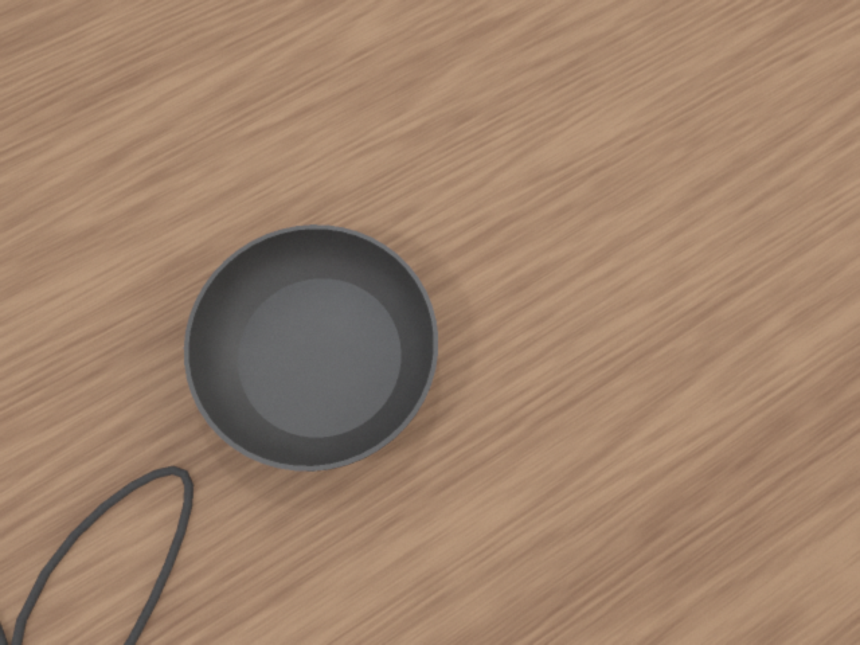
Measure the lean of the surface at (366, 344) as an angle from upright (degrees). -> around 90°
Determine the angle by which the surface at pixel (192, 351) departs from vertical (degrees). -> around 10°
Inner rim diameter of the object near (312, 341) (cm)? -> around 11.0 centimetres
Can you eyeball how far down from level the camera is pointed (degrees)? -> around 75°
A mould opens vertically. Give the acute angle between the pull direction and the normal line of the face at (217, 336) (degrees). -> around 52°
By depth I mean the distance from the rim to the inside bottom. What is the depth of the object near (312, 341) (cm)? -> around 2.9 centimetres
